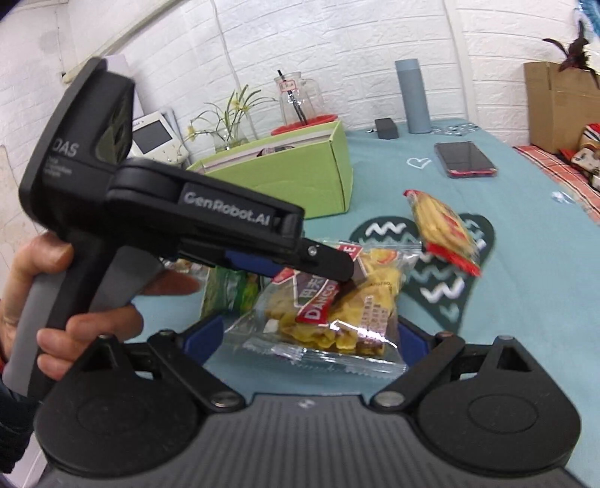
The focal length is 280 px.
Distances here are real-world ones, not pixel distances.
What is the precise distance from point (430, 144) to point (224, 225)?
1.711 feet

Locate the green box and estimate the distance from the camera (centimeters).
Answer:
(300, 180), 32.1 centimeters

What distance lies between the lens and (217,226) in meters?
0.101

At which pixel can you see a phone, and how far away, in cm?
(465,160), 37.1 cm

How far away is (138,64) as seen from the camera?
2.509 feet

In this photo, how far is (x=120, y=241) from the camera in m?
0.120

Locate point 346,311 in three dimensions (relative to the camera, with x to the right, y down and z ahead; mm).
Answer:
(19, 33, 145)

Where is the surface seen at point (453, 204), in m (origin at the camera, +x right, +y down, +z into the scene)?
(0.166, -0.052, 0.291)

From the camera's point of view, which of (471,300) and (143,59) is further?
(143,59)

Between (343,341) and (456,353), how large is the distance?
6.4 centimetres

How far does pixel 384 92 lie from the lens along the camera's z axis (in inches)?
27.42

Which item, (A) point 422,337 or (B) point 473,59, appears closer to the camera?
(A) point 422,337

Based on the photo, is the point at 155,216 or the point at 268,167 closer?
the point at 155,216

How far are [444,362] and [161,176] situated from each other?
11.4cm

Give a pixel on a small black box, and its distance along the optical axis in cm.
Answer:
(386,128), 59.3 cm

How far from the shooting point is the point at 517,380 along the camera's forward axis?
5.2 cm

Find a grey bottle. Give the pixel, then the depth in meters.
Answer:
[413,98], 0.553 meters

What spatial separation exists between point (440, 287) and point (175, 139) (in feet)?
3.327

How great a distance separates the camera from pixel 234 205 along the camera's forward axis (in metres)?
0.102

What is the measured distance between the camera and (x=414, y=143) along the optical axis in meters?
0.519

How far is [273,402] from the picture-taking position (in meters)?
0.055
